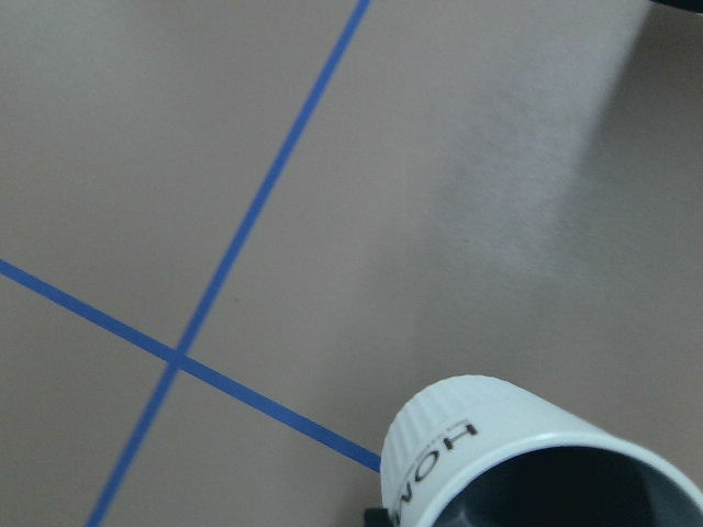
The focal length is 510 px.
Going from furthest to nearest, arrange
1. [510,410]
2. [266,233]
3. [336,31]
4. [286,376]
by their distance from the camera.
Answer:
[336,31]
[266,233]
[286,376]
[510,410]

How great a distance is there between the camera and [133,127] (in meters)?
0.421

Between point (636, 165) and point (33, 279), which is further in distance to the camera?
point (33, 279)

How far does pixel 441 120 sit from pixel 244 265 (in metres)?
0.184

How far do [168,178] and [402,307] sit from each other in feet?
0.699

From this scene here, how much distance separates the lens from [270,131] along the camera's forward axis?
404mm

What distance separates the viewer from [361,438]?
1.098 ft

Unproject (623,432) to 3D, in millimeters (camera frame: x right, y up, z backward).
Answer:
(169, -106, -316)

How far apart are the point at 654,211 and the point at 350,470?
0.883 ft

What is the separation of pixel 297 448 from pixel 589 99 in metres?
0.325

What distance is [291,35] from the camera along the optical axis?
42.3cm

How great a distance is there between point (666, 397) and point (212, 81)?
1.329 ft

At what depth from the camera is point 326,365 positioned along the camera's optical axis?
34.9 cm

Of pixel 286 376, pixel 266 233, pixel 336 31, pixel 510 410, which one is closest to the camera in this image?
pixel 510 410

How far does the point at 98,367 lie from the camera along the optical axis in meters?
0.371

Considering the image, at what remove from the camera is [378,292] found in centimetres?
35.6

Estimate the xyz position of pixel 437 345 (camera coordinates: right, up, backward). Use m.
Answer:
(0.057, -0.056, -0.343)

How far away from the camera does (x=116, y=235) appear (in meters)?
0.398

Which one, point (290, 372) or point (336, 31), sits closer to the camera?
point (290, 372)

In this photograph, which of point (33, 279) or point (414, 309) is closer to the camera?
point (414, 309)

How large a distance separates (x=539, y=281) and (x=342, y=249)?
0.139 m

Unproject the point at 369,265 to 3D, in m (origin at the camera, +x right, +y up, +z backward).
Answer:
(0.012, -0.002, -0.362)

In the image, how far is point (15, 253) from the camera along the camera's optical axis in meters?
0.407
